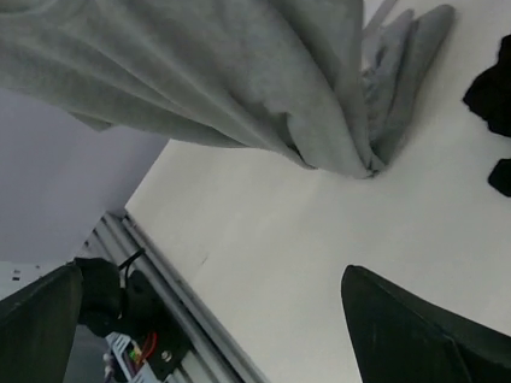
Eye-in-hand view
TCP to the grey garment at [157, 23] along tool axis ... 24.8 cm
fingertip-to-grey garment at [157, 23] lateral offset ... left 4.1 cm
